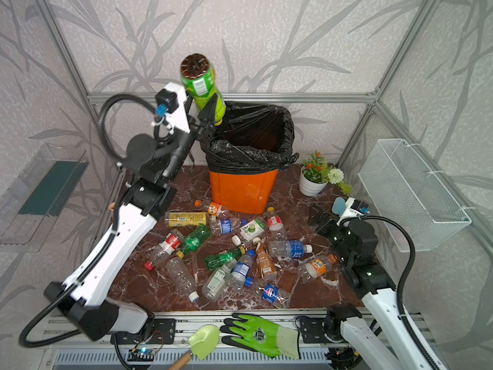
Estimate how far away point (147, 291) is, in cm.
83.9
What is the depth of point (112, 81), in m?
0.919
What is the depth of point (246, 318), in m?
0.766
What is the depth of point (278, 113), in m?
0.912
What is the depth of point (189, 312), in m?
0.801
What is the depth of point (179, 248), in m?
0.899
